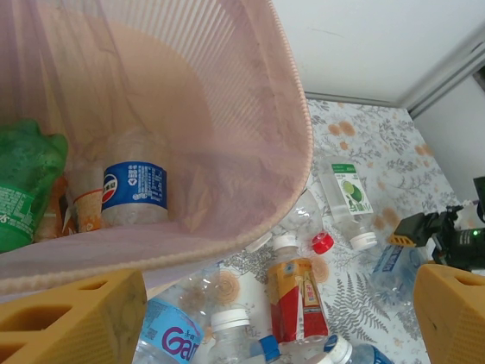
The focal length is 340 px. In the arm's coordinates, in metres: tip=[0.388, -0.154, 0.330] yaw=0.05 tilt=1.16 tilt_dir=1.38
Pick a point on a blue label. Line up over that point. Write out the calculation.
Blue label: at (134, 191)
Going straight down, the gripper lands: below the image
Gap right in the image ≈ -0.038 m
Gap up in the image ≈ 0.127 m
Image right, in the arm's axes = (cos(yaw), sin(yaw)) = (cos(0.05), sin(0.05)) = (0.999, 0.050)
Image up, in the arm's axes = (-sin(yaw), cos(yaw)) = (-0.050, 0.999)
Move = gap right × image right + gap up × image up = -0.038 × (0.999, 0.050) + 0.127 × (-0.050, 0.999) = (-0.044, 0.125) m
Target = tip + move = (0.388, -0.154) + (-0.044, 0.125) = (0.344, -0.029) m
Distance to move = √((-0.044)² + 0.125²) = 0.133 m
Lined up before the move (within 0.02 m)? 0.133 ≥ 0.02, so no
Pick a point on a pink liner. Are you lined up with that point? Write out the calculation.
Pink liner: at (215, 79)
Going straight down, the gripper lands: below the image
Gap right in the image ≈ -0.006 m
Gap up in the image ≈ 0.180 m
Image right, in the arm's axes = (cos(yaw), sin(yaw)) = (cos(0.05), sin(0.05)) = (0.999, 0.050)
Image up, in the arm's axes = (-sin(yaw), cos(yaw)) = (-0.050, 0.999)
Move = gap right × image right + gap up × image up = -0.006 × (0.999, 0.050) + 0.180 × (-0.050, 0.999) = (-0.015, 0.180) m
Target = tip + move = (0.388, -0.154) + (-0.015, 0.180) = (0.373, 0.026) m
Distance to move = √((-0.015)² + 0.180²) = 0.181 m
Lined up (within 0.02 m)? 0.181 ≥ 0.02, so no
